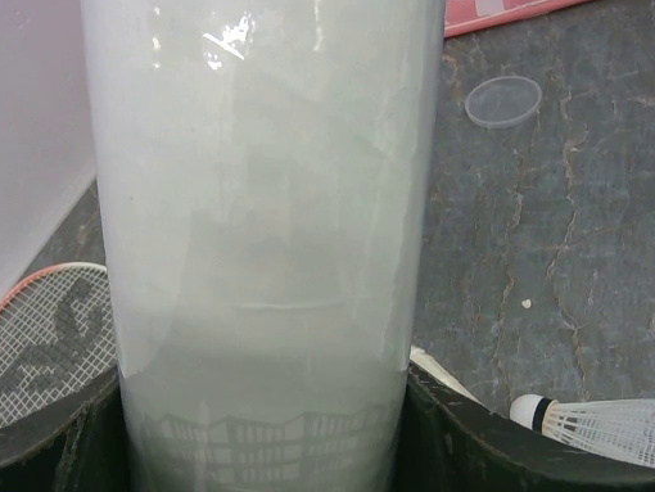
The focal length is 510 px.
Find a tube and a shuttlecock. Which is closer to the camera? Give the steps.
Tube: pixel (262, 116), depth ≈ 7.6 cm
Shuttlecock: pixel (626, 430), depth ≈ 28.7 cm
Compare the depths: 7.6 < 28.7
Closer: tube
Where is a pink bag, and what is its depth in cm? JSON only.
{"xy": [474, 8], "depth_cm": 55.5}
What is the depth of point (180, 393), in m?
0.09
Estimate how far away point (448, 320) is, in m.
0.38
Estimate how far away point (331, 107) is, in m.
0.08
